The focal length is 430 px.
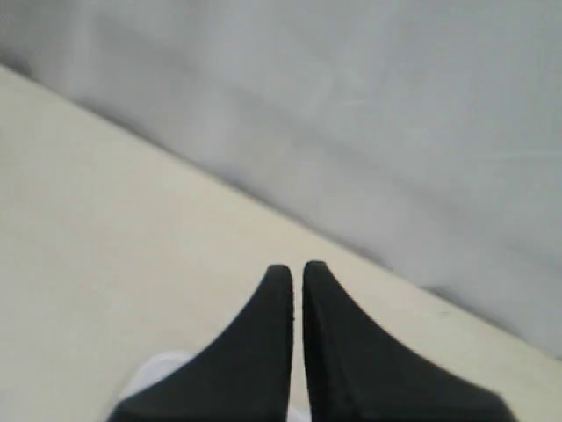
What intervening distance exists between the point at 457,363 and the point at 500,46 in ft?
1.139

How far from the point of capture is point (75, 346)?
1.155ft

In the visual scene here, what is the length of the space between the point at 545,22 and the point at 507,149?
0.121 meters

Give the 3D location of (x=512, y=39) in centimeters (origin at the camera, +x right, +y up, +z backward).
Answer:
(19.2, 12.8, -36.2)

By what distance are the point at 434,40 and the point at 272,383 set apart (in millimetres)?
385

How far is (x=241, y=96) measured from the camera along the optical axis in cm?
47.6

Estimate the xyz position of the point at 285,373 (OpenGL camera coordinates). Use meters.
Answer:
(0.001, -0.027, -0.066)

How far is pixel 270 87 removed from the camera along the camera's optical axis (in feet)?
1.509

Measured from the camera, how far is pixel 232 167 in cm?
54.3

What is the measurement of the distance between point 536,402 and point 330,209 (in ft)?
1.080

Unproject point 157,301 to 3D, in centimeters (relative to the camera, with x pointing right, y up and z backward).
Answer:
(-11.5, -10.1, -40.7)

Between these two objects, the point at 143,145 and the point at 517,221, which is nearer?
the point at 517,221

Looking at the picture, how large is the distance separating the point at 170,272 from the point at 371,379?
39.6cm

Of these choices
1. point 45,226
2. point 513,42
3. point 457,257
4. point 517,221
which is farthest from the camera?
point 457,257

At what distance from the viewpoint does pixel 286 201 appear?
1.801ft

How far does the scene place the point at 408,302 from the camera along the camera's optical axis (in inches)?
21.21

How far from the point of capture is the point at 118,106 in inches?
21.18

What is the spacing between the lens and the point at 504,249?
19.45 inches

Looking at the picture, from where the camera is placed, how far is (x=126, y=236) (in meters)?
0.442

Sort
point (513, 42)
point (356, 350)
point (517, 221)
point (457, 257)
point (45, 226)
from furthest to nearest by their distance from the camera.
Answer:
point (457, 257), point (517, 221), point (45, 226), point (513, 42), point (356, 350)

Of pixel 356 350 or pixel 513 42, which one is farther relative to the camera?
pixel 513 42

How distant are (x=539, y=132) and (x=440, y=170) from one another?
95 mm
